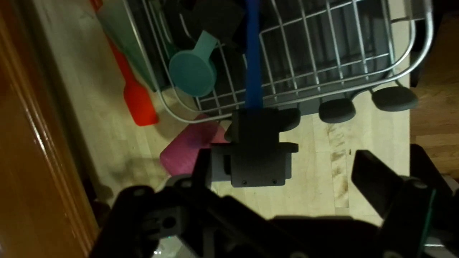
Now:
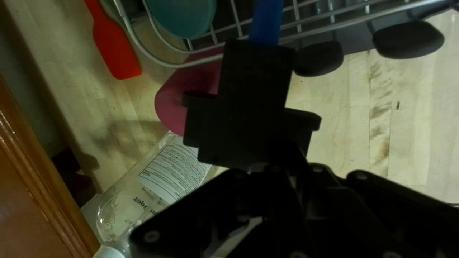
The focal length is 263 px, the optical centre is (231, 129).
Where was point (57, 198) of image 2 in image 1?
[84, 220]
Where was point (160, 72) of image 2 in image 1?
[173, 123]
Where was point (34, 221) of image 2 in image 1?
[63, 239]
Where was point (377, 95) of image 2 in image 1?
[335, 144]
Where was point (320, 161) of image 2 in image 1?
[297, 194]
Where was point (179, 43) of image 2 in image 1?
[192, 104]
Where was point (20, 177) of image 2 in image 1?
[60, 201]
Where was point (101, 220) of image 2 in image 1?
hidden
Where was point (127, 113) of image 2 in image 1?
[143, 152]
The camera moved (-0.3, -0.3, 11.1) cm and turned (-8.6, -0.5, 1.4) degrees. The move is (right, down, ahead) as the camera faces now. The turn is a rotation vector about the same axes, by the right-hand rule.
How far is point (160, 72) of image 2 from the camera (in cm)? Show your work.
Match in image 1: (173, 123)
Lens distortion: small
Corrected for the turn = (173, 123) rotated by (8.6, 0.5, -1.4) degrees = (174, 85)
Parallax in x = 174 − 160 = 14 px
Pixels from centre = 174 − 231 = -57 px
Depth = (focal length × move right − pixels from centre × move ahead) / parallax = (263 × (-0.3) − (-57) × 11.1) / 14 = (-78.9 − (-632.7)) / 14 = 553.8 / 14 = 39.6 cm
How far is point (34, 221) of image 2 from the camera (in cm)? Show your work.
Match in image 1: (63, 239)
Lens distortion: small
Corrected for the turn = (63, 239) rotated by (8.6, 0.5, -1.4) degrees = (77, 198)
Parallax in x = 77 − 34 = 43 px
Pixels from centre = 77 − 231 = -154 px
Depth = (focal length × move right − pixels from centre × move ahead) / parallax = (263 × (-0.3) − (-154) × 11.1) / 43 = (-78.9 − (-1709.4)) / 43 = 1630.5 / 43 = 37.9 cm
